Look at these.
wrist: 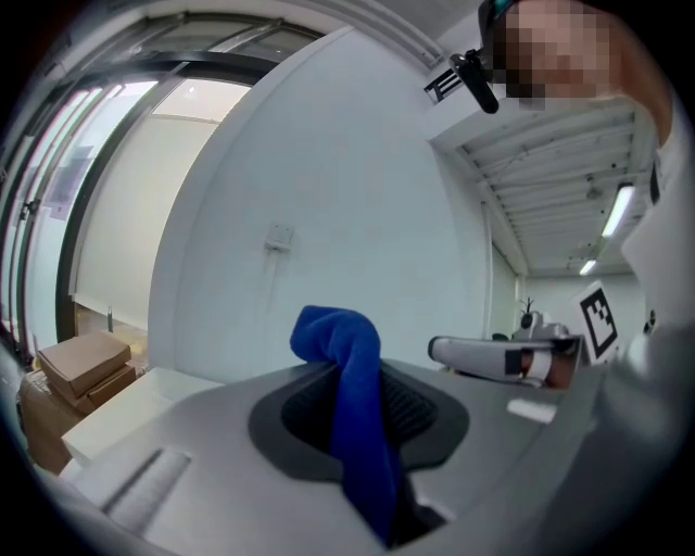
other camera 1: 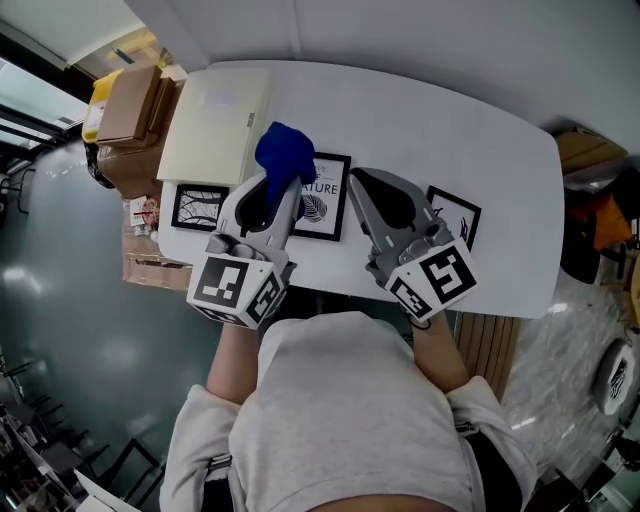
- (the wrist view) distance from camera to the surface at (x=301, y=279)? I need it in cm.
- ~54 cm
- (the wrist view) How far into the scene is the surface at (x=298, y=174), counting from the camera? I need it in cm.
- ~53 cm
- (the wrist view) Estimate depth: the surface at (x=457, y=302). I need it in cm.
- ~104 cm
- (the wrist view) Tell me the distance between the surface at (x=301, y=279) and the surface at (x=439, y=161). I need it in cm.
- ~141 cm
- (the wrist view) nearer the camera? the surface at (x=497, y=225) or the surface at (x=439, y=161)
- the surface at (x=439, y=161)
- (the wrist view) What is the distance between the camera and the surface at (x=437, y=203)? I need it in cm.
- ~97 cm
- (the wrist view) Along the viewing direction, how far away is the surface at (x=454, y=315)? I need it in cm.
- ~101 cm
